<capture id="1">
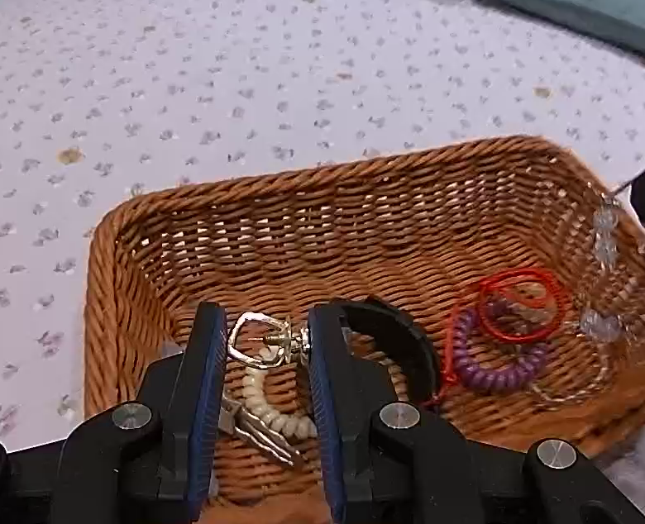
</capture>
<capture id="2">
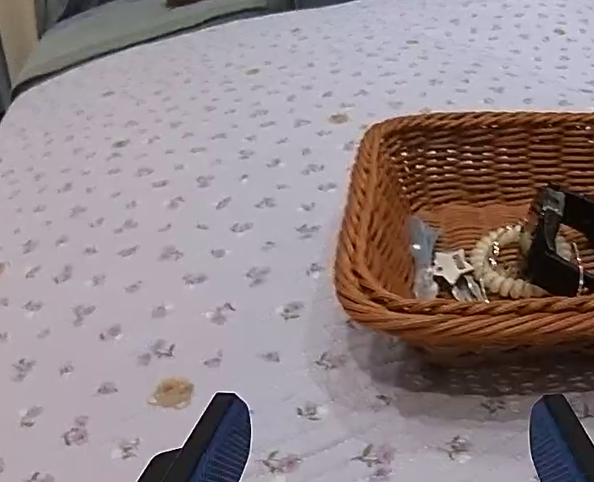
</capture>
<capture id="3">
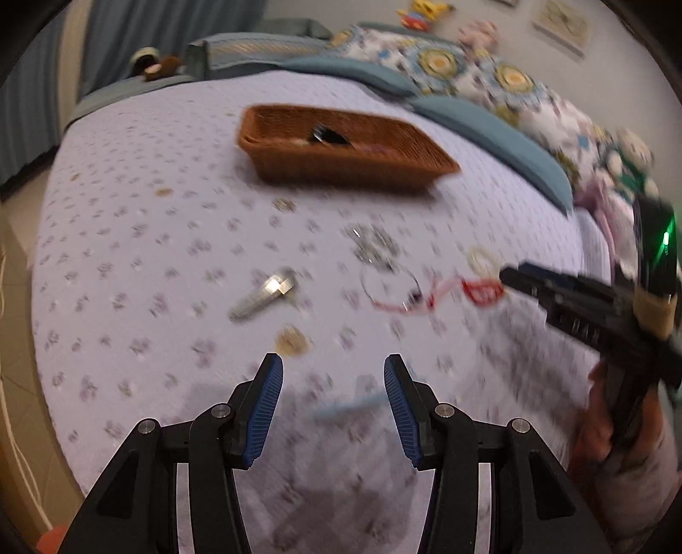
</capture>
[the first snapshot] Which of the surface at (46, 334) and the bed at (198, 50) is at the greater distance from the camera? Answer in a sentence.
The bed at (198, 50) is more distant.
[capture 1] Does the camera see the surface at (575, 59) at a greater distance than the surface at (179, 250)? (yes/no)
yes
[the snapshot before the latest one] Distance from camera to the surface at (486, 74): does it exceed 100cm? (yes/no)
no
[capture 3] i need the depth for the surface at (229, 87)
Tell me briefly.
Looks like 60.0cm.
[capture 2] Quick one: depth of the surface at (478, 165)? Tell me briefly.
32.6cm or so.
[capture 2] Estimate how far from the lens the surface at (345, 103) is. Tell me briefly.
Close to 52.0cm.
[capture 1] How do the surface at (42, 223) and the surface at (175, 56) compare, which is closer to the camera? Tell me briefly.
Looks like the surface at (42, 223).
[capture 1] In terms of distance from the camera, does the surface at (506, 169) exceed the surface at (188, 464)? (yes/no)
yes
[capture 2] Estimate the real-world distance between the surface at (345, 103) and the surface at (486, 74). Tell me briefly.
approx 17.0cm
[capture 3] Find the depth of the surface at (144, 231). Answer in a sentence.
I'd estimate 19.0cm.
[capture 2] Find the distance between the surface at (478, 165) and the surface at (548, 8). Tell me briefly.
Roughly 59.3cm in a straight line.
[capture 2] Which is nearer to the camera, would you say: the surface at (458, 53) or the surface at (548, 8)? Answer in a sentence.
The surface at (458, 53) is in front.
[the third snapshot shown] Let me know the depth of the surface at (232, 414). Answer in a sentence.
That's 7.4cm.
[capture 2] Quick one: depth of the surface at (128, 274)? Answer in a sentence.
The surface at (128, 274) sits about 32.8cm away.
